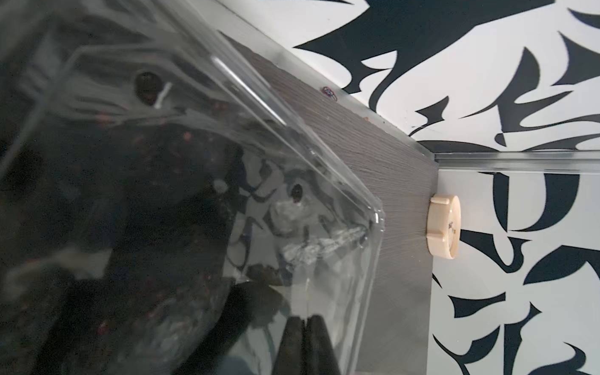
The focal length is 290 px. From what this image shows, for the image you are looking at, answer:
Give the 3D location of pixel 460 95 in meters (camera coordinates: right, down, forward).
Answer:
(0.198, -0.107, 0.346)

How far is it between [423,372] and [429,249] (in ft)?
0.766

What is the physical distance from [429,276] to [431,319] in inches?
5.77

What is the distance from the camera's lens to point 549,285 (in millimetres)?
562

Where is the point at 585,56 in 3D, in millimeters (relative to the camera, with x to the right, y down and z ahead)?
(253, -109, 246)

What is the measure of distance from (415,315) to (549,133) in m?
0.370

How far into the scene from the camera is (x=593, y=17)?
0.199m

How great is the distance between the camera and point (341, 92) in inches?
13.44

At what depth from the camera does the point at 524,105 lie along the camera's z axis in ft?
1.191

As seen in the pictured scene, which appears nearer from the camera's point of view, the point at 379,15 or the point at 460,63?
the point at 379,15

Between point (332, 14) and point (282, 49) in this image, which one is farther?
point (282, 49)

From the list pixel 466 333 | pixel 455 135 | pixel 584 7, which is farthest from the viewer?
pixel 466 333

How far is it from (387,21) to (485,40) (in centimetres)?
9.1

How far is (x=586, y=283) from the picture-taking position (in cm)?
53.1

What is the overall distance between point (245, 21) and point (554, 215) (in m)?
0.667

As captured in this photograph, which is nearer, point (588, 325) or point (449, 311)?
point (588, 325)

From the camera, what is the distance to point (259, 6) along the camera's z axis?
0.676 ft

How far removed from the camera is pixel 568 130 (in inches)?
17.27

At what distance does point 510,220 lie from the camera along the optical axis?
0.607 metres

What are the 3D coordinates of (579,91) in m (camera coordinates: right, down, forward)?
(0.315, -0.101, 0.315)

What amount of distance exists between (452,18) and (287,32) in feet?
0.426

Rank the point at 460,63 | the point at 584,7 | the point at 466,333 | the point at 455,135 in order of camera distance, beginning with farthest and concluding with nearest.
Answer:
the point at 466,333
the point at 455,135
the point at 460,63
the point at 584,7

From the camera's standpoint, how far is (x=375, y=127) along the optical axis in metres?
0.378
